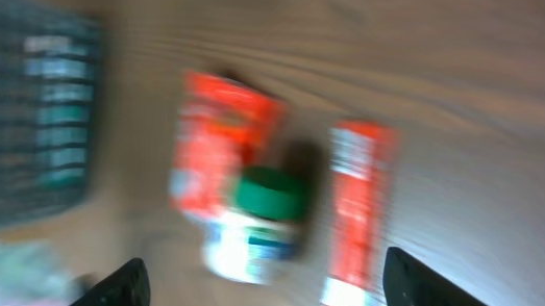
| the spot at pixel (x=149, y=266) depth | 49 centimeters |
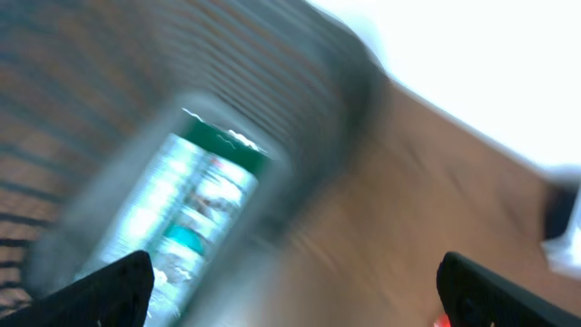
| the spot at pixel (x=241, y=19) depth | 31 centimeters |
